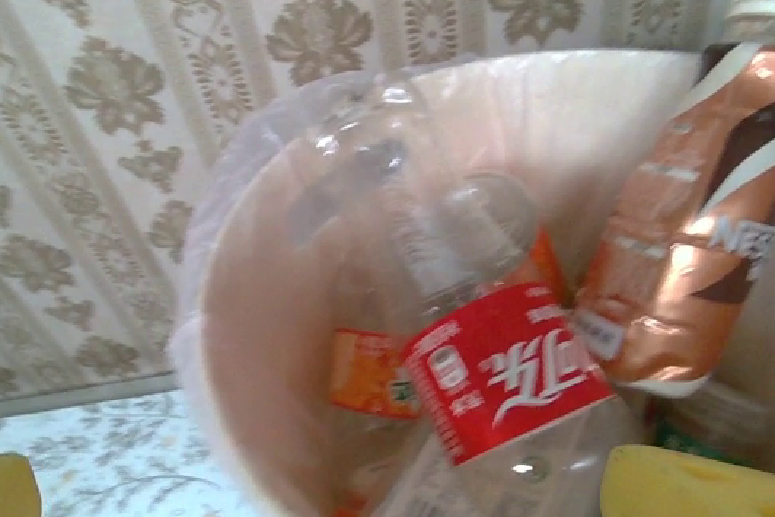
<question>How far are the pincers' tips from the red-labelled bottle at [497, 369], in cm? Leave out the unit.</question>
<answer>11.2</answer>
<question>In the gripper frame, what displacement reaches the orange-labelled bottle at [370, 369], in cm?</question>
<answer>3.0 right, 10.5 down, 17.6 forward</answer>
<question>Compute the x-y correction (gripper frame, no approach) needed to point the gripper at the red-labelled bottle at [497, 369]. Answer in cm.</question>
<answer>6.1 right, 4.1 down</answer>
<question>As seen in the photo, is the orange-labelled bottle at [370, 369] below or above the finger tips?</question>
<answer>above</answer>
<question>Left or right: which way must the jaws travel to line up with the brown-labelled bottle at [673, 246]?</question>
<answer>right</answer>
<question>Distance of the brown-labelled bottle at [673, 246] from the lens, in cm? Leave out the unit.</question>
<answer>21.5</answer>
